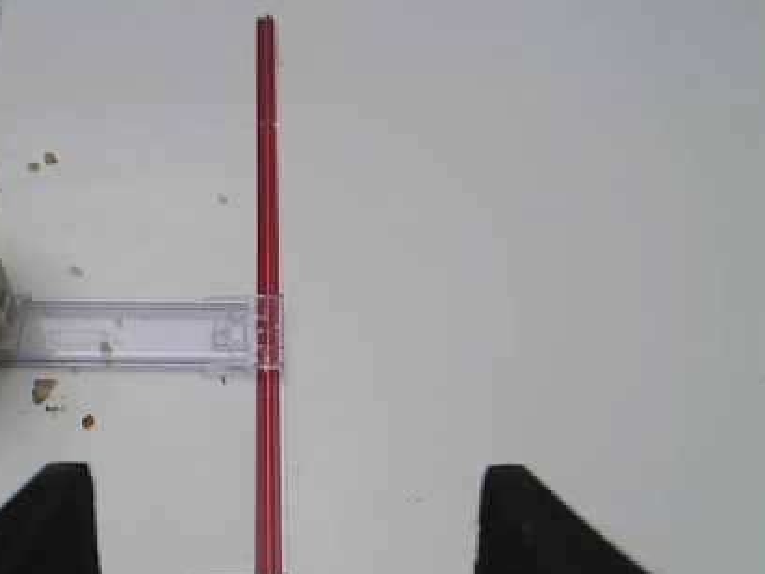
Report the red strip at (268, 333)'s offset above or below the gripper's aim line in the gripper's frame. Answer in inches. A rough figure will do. down: 4 in
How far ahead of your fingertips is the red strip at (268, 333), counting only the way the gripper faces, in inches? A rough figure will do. 11 in
